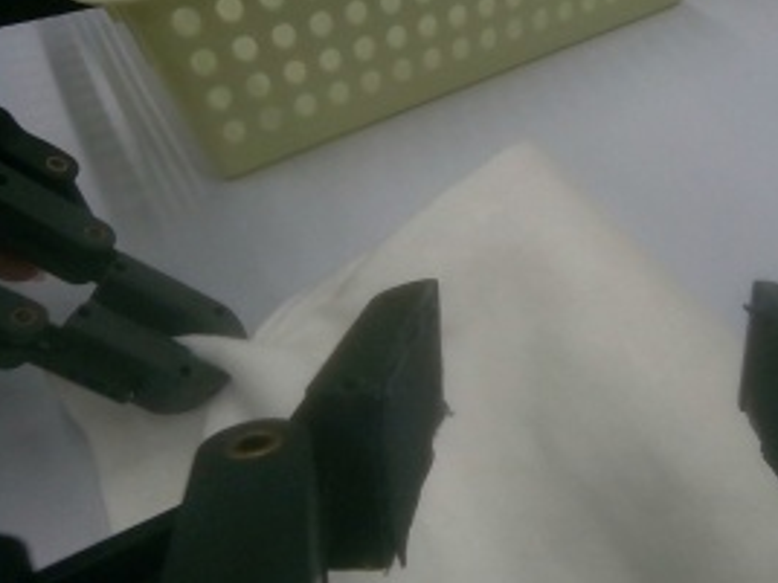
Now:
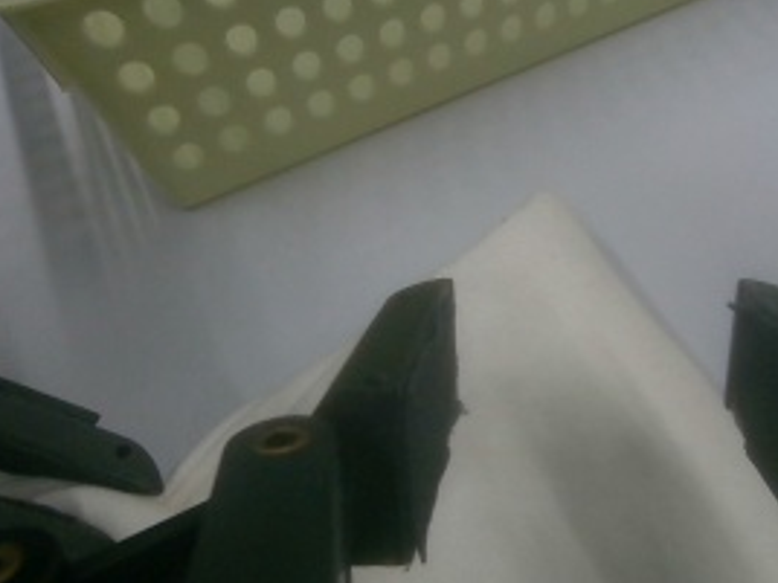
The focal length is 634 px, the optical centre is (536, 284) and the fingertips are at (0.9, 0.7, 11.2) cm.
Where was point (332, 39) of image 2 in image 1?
[351, 39]
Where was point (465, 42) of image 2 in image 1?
[452, 47]
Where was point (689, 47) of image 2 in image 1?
[632, 57]
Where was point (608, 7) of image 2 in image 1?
[563, 24]
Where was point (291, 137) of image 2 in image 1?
[314, 120]
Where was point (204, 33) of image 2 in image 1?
[257, 29]
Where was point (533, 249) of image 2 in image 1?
[517, 206]
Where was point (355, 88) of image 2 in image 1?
[366, 81]
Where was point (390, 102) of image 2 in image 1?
[392, 95]
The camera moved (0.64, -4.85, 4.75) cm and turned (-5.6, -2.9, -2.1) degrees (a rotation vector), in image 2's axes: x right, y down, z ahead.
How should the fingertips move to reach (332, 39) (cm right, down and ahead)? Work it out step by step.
Match in image 1: (351, 39)
Lens distortion: small
Corrected for the turn = (351, 39) rotated by (5.6, 2.9, 2.1) degrees = (388, -38)
Shift in y = -38 - 39 = -77 px
Pixels from centre = -38 - 284 = -322 px
Depth = (focal length × move down - pixels from centre × move ahead) / shift = (634 × (-4.85) - (-322) × 4.75) / (-77) = (-3074.9 - (-1529.5)) / (-77) = -1545.4 / (-77) = 20.1 cm
Right of the camera = (x - centre x) × depth / focal length = (332 - 536) × 20.1 / 634 = -6.5 cm
Down from the camera = (y - centre y) × depth / focal length = (39 - 284) × 20.1 / 634 = -7.8 cm
From the fingertips = (right, down, depth) - fingertips = (-6.5, -7.8, 20.1) - (0.9, 0.7, 11.2) = (-7.4, -8.5, 8.9) cm
If I closed now, would that point be between the fingertips? no
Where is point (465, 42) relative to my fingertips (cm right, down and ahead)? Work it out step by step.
Match in image 1: (452, 47)
Lens distortion: small
Corrected for the turn = (452, 47) rotated by (5.6, 2.9, 2.1) degrees = (492, -28)
Shift in y = -28 - 42 = -70 px
Pixels from centre = -28 - 284 = -312 px
Depth = (focal length × move down - pixels from centre × move ahead) / shift = (634 × (-4.85) - (-312) × 4.75) / (-70) = (-3074.9 - (-1482)) / (-70) = -1592.9 / (-70) = 22.8 cm
Right of the camera = (x - centre x) × depth / focal length = (465 - 536) × 22.8 / 634 = -2.6 cm
Down from the camera = (y - centre y) × depth / focal length = (42 - 284) × 22.8 / 634 = -8.7 cm
From the fingertips = (right, down, depth) - fingertips = (-2.6, -8.7, 22.8) - (0.9, 0.7, 11.2) = (-3.5, -9.4, 11.6) cm
If I closed now, would that point be between the fingertips? no
